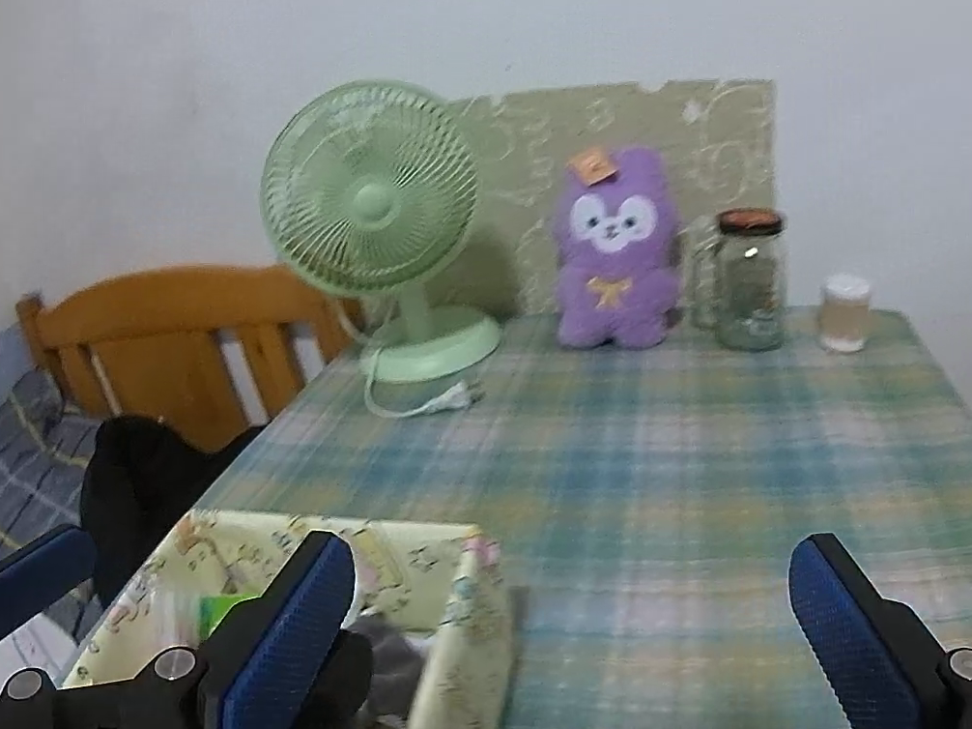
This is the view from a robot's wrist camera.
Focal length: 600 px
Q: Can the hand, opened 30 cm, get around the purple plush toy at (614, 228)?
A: Yes.
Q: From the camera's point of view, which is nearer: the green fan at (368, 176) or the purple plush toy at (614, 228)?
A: green fan
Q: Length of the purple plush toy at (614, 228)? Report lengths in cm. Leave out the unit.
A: 22.0
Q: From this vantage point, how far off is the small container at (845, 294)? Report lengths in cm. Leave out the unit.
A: 57.3
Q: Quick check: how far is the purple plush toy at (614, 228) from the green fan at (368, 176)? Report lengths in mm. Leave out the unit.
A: 262
